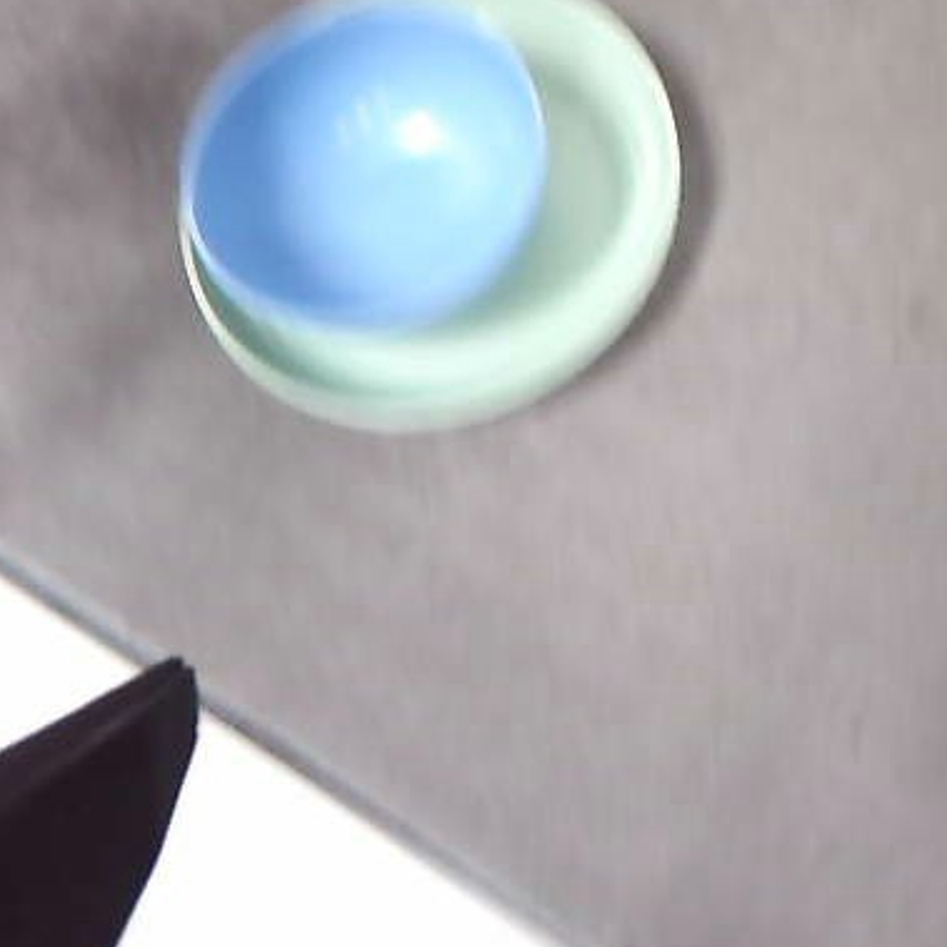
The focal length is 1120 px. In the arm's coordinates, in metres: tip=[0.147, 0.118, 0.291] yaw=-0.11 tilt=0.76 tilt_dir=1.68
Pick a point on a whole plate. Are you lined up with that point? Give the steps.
Whole plate: at (575, 288)
Going straight down, the gripper lands at: (769, 802)
Error right in the image ~ -0.067 m
Error up in the image ~ 0.189 m
Image right, in the arm's axes = (cos(yaw), sin(yaw)) = (cos(-0.11), sin(-0.11)) = (0.994, -0.110)
Image up, in the arm's axes = (-sin(yaw), cos(yaw)) = (0.110, 0.994)
Move = error right * image right + error up * image up = -0.067 * (0.994, -0.110) + 0.189 * (0.110, 0.994) = (-0.046, 0.195) m
Target = tip + move = (0.147, 0.118) + (-0.046, 0.195) = (0.101, 0.313) m
Length of the move = sqrt((-0.046)**2 + 0.195**2) = 0.200 m
Lined up (within 0.02 m)? 0.200 >= 0.02, so no
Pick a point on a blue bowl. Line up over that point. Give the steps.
Blue bowl: at (366, 151)
Going straight down, the gripper lands at: (769, 802)
Error right in the image ~ -0.151 m
Error up in the image ~ 0.249 m
Image right, in the arm's axes = (cos(yaw), sin(yaw)) = (cos(-0.11), sin(-0.11)) = (0.994, -0.110)
Image up, in the arm's axes = (-sin(yaw), cos(yaw)) = (0.110, 0.994)
Move = error right * image right + error up * image up = -0.151 * (0.994, -0.110) + 0.249 * (0.110, 0.994) = (-0.123, 0.264) m
Target = tip + move = (0.147, 0.118) + (-0.123, 0.264) = (0.024, 0.382) m
Length of the move = sqrt((-0.123)**2 + 0.264**2) = 0.291 m
Already lined up (within 0.02 m)? 0.291 >= 0.02, so no
